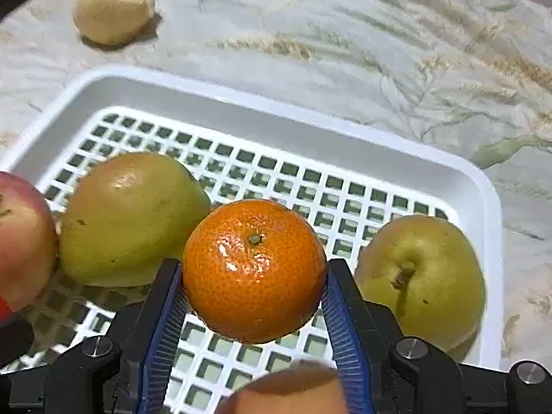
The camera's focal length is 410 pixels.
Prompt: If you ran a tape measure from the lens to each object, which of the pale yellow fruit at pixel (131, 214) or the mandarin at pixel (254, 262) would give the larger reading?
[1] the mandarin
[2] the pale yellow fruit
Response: [2]

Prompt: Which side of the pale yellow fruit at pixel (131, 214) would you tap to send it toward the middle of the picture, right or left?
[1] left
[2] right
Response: [1]

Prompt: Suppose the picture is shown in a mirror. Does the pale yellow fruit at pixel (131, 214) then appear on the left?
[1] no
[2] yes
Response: [1]

